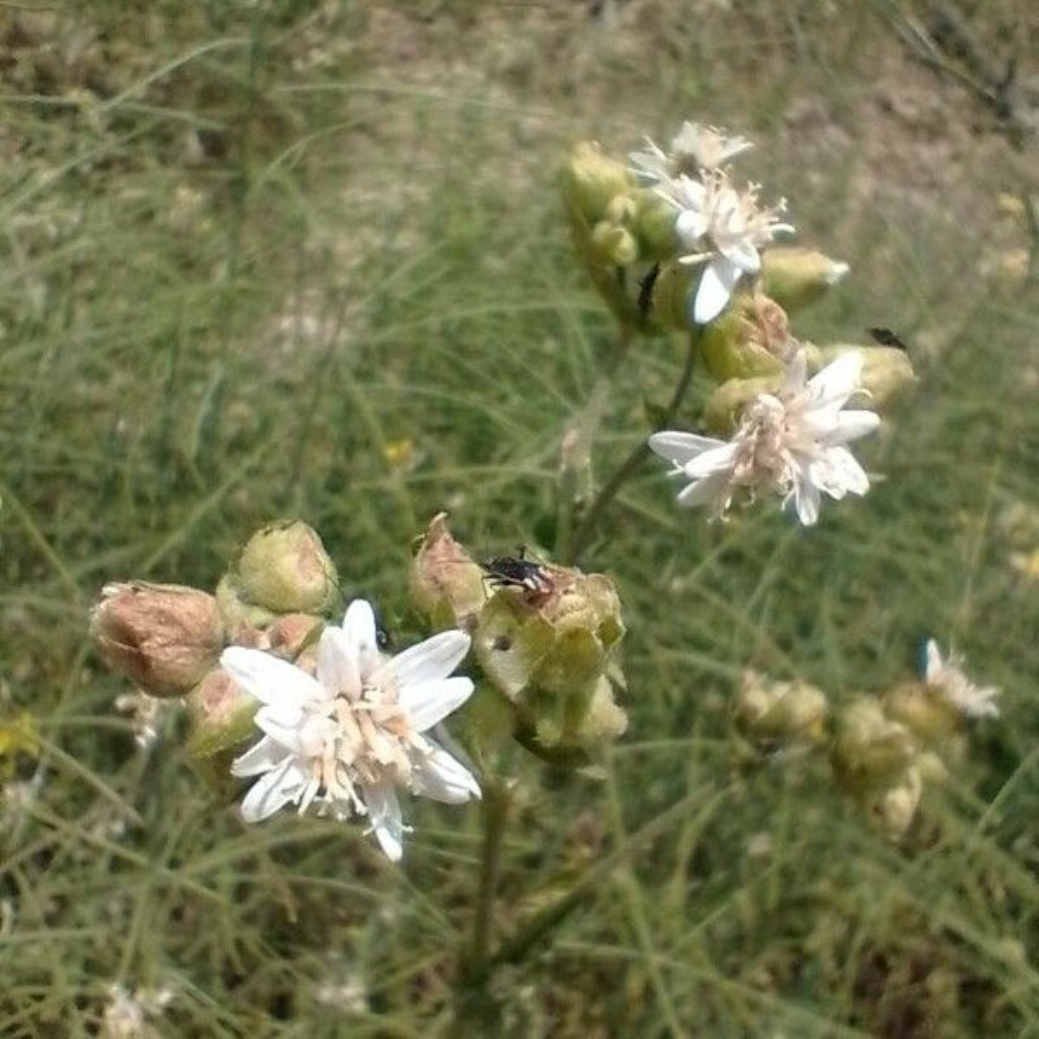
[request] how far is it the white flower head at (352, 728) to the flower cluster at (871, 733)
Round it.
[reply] They're about 8 centimeters apart.
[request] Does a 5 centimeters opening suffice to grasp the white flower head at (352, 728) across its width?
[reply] Yes.
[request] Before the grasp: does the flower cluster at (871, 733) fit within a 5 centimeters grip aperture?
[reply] Yes.
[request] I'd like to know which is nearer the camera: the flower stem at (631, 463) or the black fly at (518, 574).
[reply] Going with the black fly.
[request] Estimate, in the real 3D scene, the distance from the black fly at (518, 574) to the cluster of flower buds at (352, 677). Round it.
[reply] Just about 2 centimeters.
